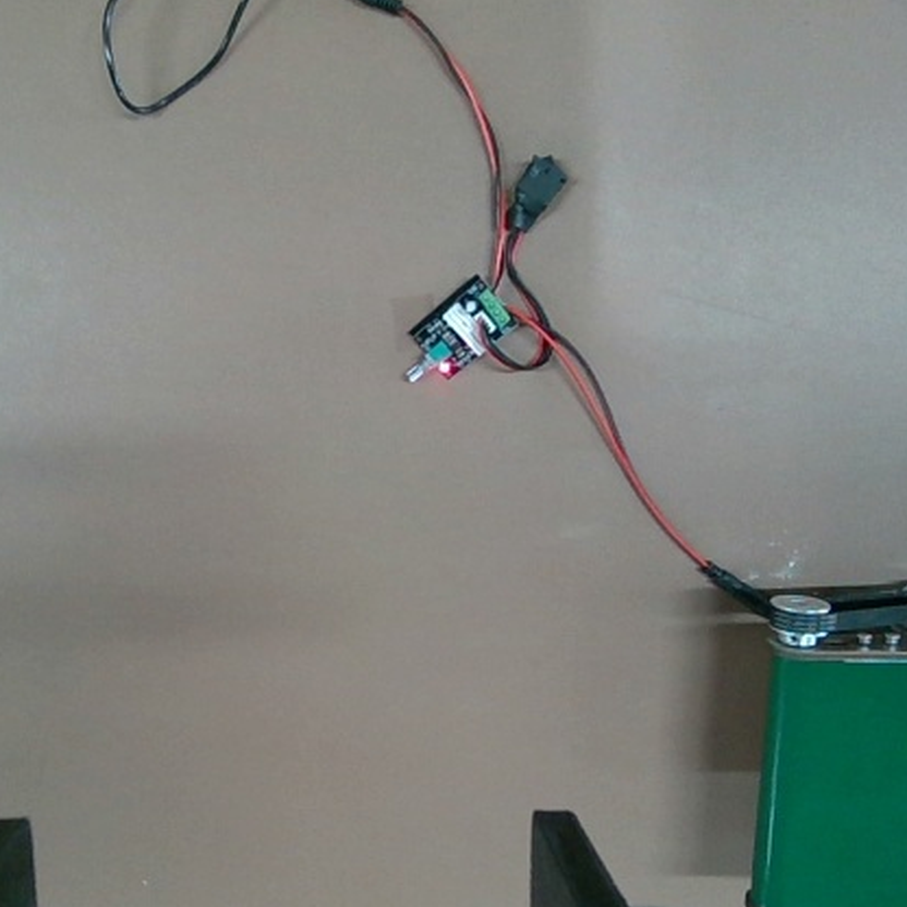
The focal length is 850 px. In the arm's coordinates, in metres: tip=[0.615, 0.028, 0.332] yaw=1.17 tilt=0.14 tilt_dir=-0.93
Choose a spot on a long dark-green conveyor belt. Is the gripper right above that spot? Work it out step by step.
Long dark-green conveyor belt: pixel (901, 792)
Spot straight below the gripper: (363, 500)
Error right in the picture: about 0.286 m
Error up in the picture: about -0.147 m
Picture right, in the arm's axes = (cos(yaw), sin(yaw)) = (cos(1.17), sin(1.17)) = (0.390, 0.921)
Picture up, in the arm's axes = (-sin(yaw), cos(yaw)) = (-0.921, 0.390)
Move = error right * picture right + error up * picture up = 0.286 * (0.390, 0.921) + (-0.147) * (-0.921, 0.390) = (0.247, 0.206) m
Goal = tip + move = (0.615, 0.028) + (0.247, 0.206) = (0.862, 0.234) m
Length of the move = sqrt(0.247^2 + 0.206^2) = 0.322 m
Lined up (within 0.02 m)? 0.322 >= 0.02, so no
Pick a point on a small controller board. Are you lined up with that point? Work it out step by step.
Small controller board: pixel (465, 330)
Spot straight below the gripper: (363, 500)
Error right in the picture: about 0.058 m
Error up in the picture: about 0.097 m
Picture right, in the arm's axes = (cos(yaw), sin(yaw)) = (cos(1.17), sin(1.17)) = (0.390, 0.921)
Picture up, in the arm's axes = (-sin(yaw), cos(yaw)) = (-0.921, 0.390)
Move = error right * picture right + error up * picture up = 0.058 * (0.390, 0.921) + 0.097 * (-0.921, 0.390) = (-0.067, 0.091) m
Goal = tip + move = (0.615, 0.028) + (-0.067, 0.091) = (0.548, 0.119) m
Length of the move = sqrt((-0.067)^2 + 0.091^2) = 0.113 m
Lined up (within 0.02 m)? 0.113 >= 0.02, so no
